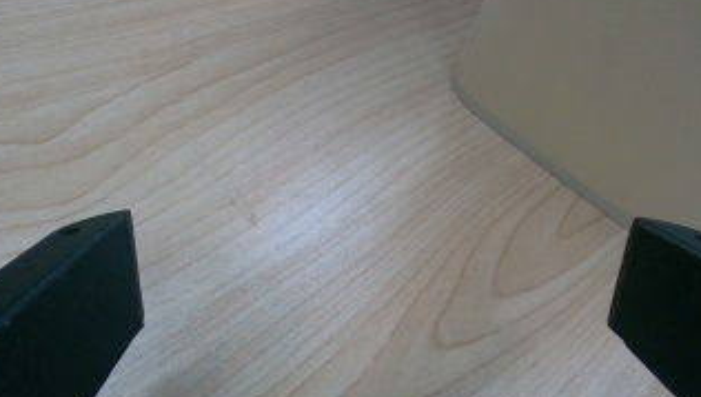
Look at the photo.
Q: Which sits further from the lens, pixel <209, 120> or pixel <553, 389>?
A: pixel <209, 120>
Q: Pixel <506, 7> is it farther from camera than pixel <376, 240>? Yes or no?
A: Yes.
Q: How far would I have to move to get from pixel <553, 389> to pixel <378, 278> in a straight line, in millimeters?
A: 56
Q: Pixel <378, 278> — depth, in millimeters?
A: 139
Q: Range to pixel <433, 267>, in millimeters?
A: 146
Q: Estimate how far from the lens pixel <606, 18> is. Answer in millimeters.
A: 157
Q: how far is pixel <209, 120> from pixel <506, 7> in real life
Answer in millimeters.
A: 112
